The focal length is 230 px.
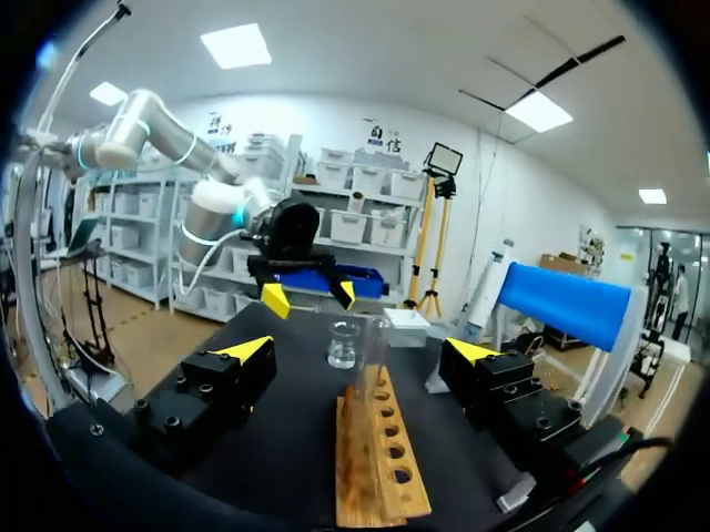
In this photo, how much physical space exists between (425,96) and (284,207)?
2526 millimetres

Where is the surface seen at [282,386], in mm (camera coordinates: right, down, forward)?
(-136, 224, 351)

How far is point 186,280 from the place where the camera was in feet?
6.844

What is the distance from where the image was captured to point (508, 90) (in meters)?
1.431

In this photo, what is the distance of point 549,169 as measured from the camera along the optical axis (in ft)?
8.185

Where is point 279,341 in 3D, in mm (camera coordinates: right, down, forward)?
(-193, 199, 512)

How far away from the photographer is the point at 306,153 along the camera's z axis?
2.264 metres

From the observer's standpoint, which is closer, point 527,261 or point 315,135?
point 315,135

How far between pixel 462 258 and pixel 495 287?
93.88 inches

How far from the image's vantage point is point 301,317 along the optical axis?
695mm

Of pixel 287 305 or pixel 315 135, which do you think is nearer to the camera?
pixel 287 305

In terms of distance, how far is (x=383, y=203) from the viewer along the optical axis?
6.705 feet

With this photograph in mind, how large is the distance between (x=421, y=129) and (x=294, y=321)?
2527 mm

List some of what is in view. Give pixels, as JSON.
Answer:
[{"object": "tube", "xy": [371, 367]}, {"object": "beaker", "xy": [345, 343]}]

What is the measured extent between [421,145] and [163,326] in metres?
3.244

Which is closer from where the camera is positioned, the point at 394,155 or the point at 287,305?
the point at 287,305

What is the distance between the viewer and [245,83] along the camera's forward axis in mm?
1911

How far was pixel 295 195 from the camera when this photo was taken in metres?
1.992
